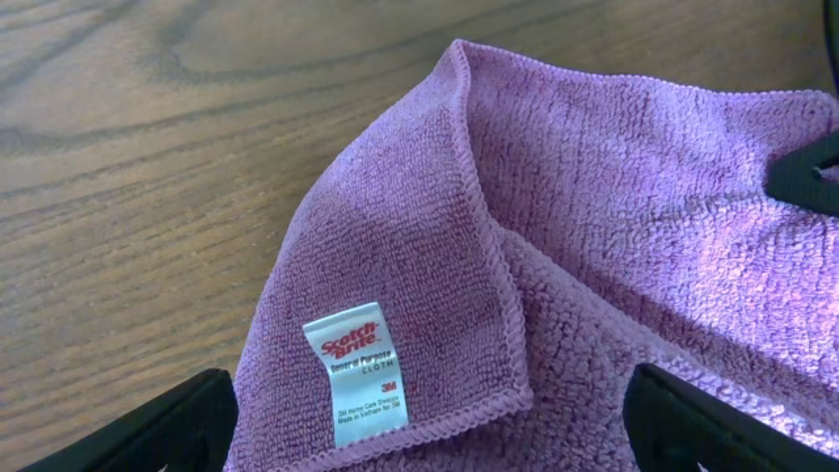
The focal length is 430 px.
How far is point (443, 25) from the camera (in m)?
0.191
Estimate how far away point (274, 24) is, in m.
0.196
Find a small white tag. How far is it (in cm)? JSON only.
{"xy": [348, 336], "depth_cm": 11.4}
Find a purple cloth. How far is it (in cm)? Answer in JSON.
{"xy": [543, 211], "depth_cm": 16.1}
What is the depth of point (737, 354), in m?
0.143
